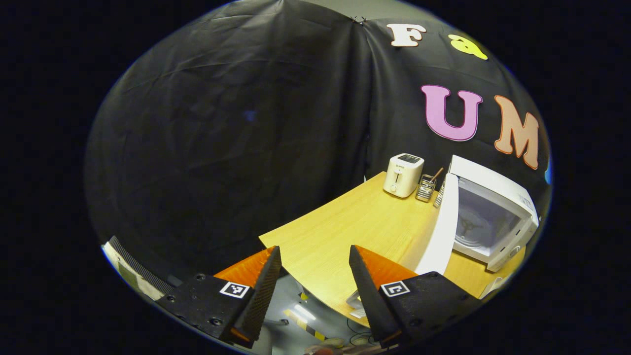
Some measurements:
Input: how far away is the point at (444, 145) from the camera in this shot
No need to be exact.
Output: approx. 22 inches
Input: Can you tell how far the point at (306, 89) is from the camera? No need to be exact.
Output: approx. 20 inches
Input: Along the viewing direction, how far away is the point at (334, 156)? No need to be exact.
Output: approx. 27 inches
